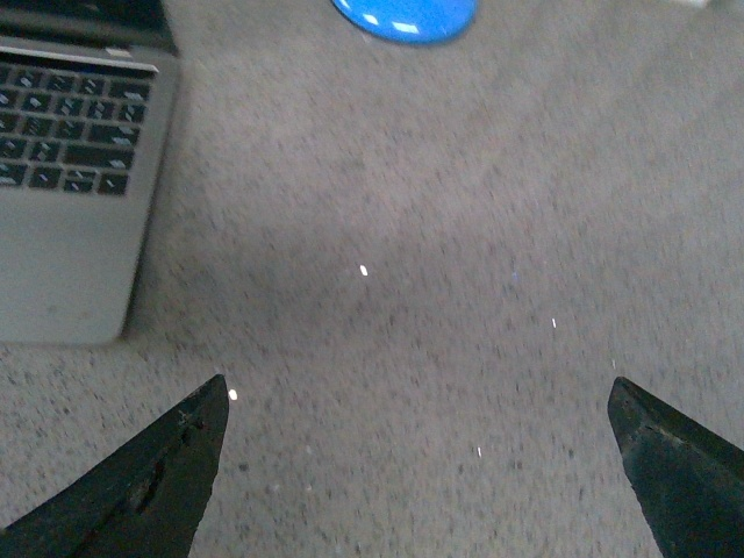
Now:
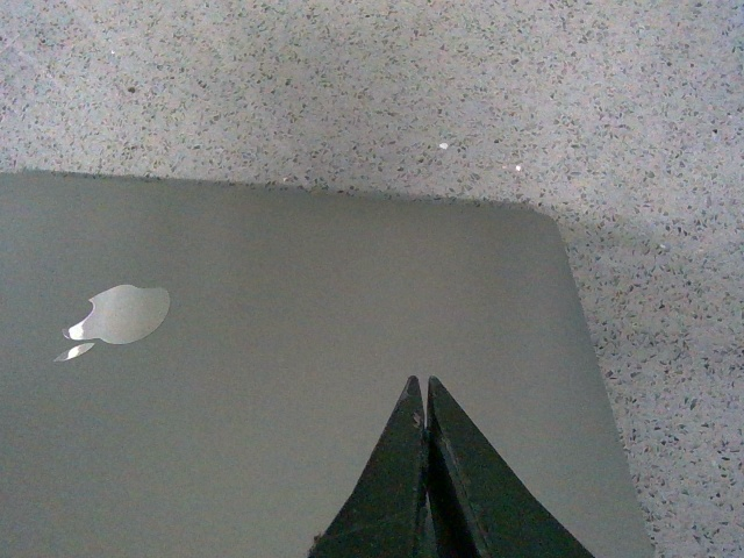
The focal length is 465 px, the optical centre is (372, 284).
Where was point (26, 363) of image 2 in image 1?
out of view
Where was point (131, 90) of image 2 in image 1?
out of view
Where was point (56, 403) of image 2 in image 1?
out of view
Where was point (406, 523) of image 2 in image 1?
on the gripper
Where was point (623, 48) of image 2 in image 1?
out of view
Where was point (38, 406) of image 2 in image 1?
out of view
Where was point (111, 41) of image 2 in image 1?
out of view
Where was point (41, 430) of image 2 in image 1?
out of view
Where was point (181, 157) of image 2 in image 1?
out of view
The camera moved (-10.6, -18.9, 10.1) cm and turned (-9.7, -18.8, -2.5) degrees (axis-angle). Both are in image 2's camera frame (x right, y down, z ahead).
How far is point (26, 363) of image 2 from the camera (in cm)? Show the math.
Same point in image 1: out of view, so can't triangulate
Estimated depth ≈ 22.3 cm
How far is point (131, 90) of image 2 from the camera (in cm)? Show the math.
Same point in image 1: out of view, so can't triangulate
Estimated depth ≈ 27.0 cm
